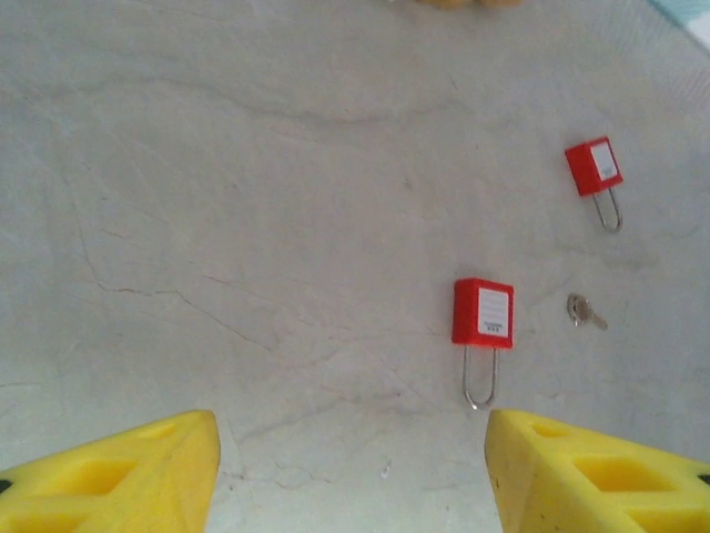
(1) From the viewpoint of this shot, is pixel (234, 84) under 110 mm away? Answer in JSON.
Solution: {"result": false}
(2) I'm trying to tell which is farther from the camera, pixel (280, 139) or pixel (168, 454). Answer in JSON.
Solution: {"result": "pixel (280, 139)"}
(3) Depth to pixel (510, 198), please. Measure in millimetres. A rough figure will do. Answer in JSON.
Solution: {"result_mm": 349}
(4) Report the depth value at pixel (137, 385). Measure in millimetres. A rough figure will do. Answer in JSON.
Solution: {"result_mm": 213}
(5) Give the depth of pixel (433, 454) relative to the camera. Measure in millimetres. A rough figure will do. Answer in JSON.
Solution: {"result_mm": 283}
